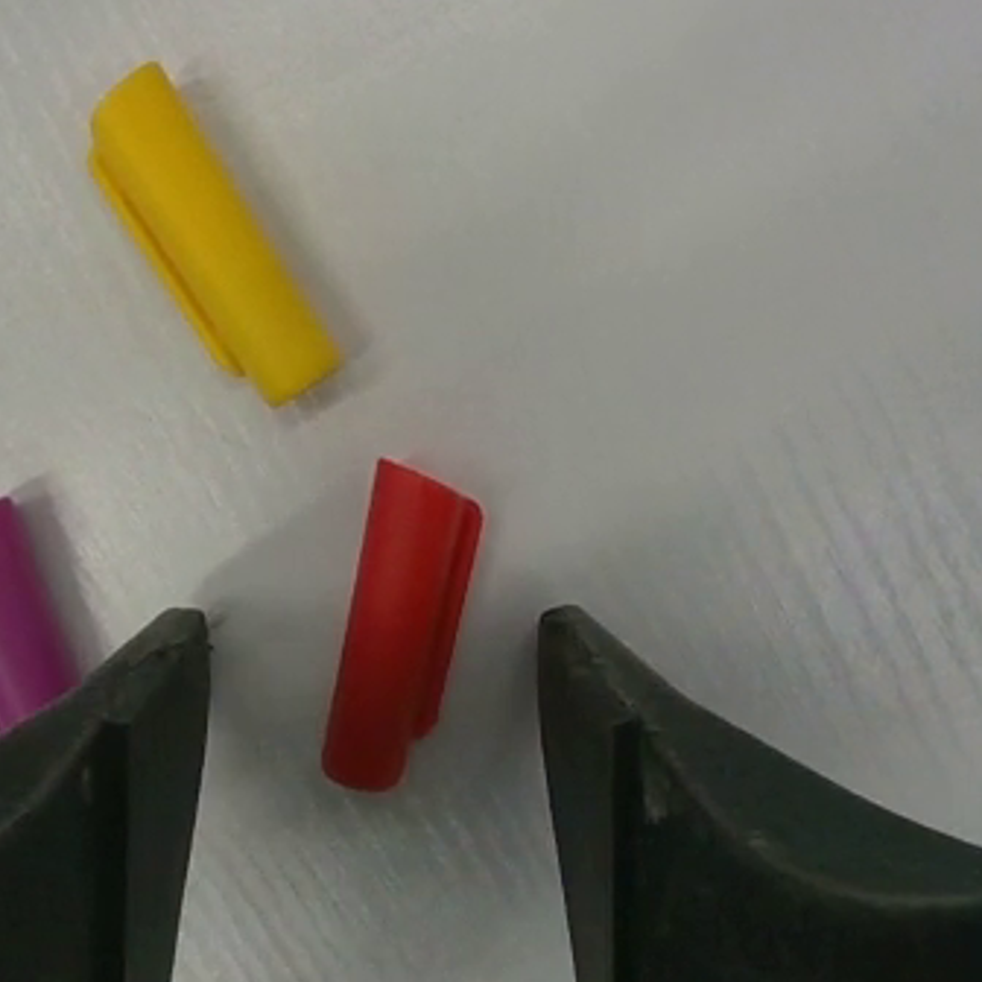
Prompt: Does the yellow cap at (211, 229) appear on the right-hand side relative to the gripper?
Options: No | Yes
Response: No

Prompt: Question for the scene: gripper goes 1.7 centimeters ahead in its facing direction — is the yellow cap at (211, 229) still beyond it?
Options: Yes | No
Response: Yes

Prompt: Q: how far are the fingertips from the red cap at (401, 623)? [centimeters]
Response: 0.7 centimeters

